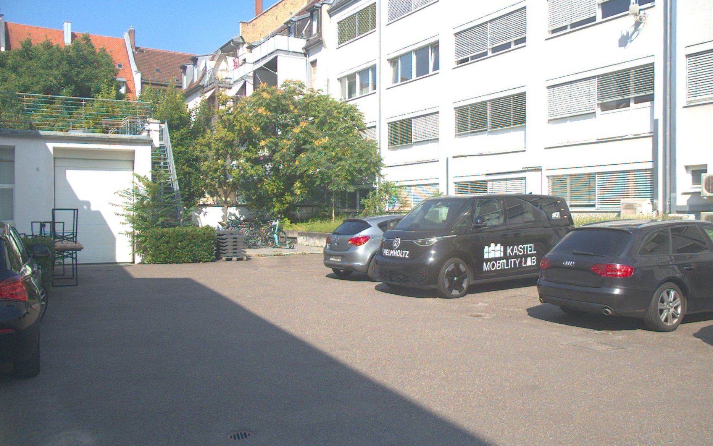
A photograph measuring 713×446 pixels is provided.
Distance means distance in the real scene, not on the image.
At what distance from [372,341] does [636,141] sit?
14.9 m

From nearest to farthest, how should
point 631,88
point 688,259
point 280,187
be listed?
point 688,259, point 631,88, point 280,187

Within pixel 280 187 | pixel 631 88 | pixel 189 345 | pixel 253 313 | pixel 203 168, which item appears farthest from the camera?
pixel 280 187

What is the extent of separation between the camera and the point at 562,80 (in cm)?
2164

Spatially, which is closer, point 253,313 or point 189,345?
point 189,345

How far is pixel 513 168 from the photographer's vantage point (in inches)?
927

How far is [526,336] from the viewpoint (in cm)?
784

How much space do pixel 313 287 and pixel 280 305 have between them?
2667 millimetres

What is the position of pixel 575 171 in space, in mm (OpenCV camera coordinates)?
(7588, -1690, 21250)

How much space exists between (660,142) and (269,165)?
19422 mm

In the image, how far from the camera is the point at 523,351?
6.95 m

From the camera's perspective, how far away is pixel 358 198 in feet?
112

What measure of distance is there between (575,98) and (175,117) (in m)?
20.0

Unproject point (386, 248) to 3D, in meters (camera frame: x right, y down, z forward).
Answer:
(0.59, 0.49, 12.20)

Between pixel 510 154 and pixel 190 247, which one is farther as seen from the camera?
pixel 510 154

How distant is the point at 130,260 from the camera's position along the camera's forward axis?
21370 mm

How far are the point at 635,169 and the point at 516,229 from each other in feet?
29.7

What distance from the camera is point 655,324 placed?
813cm

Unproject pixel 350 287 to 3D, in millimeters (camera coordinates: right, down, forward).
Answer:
(-134, 1301, 13075)

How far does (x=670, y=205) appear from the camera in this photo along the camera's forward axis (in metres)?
18.2

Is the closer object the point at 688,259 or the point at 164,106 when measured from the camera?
the point at 688,259

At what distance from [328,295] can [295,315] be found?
8.01 ft

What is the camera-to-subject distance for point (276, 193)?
3086cm
